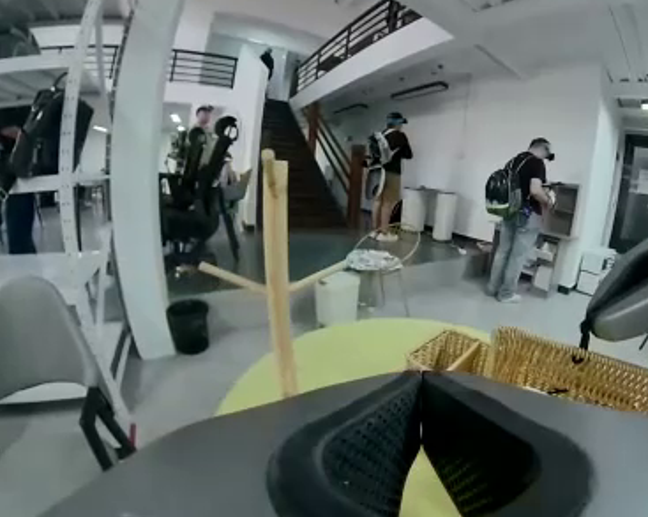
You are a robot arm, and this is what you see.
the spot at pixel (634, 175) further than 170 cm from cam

yep

